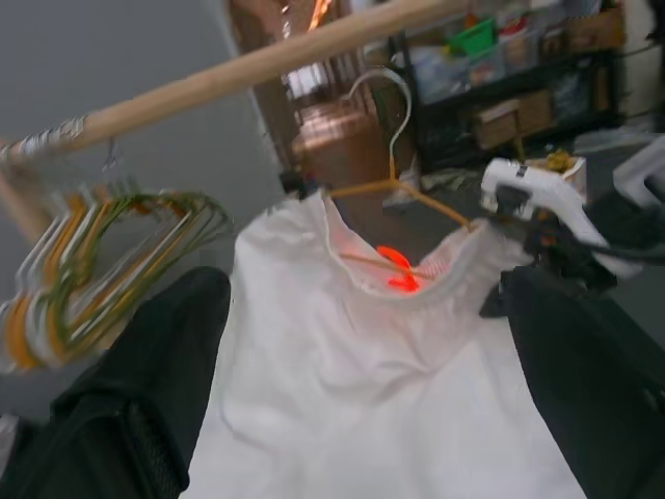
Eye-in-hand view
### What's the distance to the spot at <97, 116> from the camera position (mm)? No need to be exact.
452 mm.

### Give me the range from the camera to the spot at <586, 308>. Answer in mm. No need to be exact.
73 mm.

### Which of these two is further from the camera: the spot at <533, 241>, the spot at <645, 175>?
The spot at <533, 241>.

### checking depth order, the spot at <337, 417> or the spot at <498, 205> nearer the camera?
The spot at <498, 205>.

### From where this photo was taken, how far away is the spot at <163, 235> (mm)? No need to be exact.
479 mm.

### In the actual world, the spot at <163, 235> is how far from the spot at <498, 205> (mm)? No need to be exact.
368 mm.

